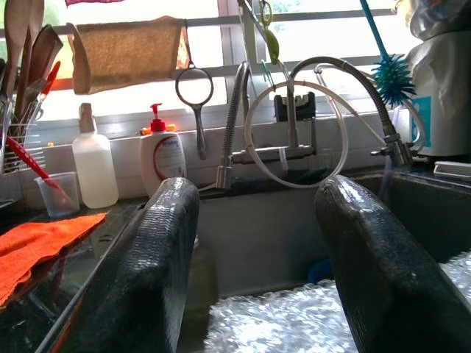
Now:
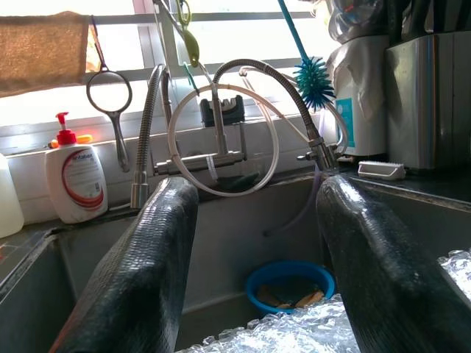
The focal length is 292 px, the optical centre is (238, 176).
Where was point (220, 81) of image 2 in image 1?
[296, 78]
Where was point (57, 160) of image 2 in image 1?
[150, 144]
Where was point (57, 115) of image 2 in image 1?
[152, 106]
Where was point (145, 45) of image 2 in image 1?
[225, 44]
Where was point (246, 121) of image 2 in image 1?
[317, 117]
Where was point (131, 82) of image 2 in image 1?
[213, 78]
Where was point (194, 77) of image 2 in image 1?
[272, 74]
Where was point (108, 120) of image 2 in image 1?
[190, 112]
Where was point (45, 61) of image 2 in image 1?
[144, 59]
